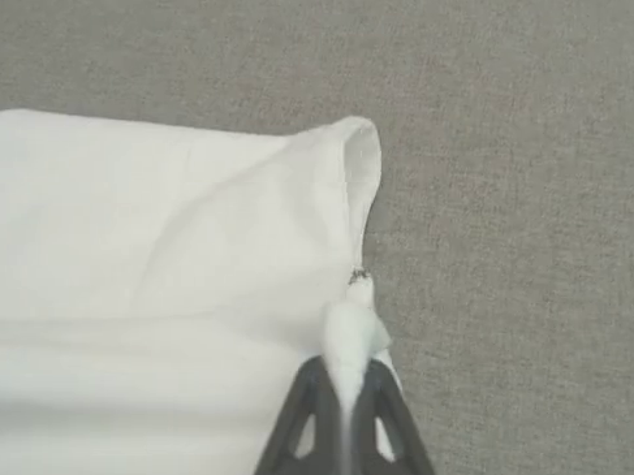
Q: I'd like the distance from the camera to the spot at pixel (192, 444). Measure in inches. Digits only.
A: 6.6
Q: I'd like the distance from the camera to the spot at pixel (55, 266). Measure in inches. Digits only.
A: 8.4
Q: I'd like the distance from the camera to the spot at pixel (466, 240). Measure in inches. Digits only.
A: 8.9
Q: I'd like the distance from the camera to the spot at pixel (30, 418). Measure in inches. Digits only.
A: 6.8
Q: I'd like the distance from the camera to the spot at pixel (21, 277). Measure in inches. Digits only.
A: 8.4
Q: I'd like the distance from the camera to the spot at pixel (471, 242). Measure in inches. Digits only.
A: 8.9
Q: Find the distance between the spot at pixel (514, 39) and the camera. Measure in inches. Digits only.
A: 11.7
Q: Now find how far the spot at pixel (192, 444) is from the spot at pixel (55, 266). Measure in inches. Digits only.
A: 3.3
